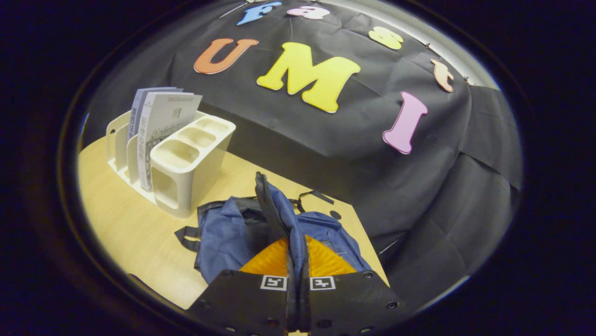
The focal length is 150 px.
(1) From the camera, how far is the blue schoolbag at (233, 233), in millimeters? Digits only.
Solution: 261
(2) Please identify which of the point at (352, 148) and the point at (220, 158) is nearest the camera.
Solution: point at (220, 158)
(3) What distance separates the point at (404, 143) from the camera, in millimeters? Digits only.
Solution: 494
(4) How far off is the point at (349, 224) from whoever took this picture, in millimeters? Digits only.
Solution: 554
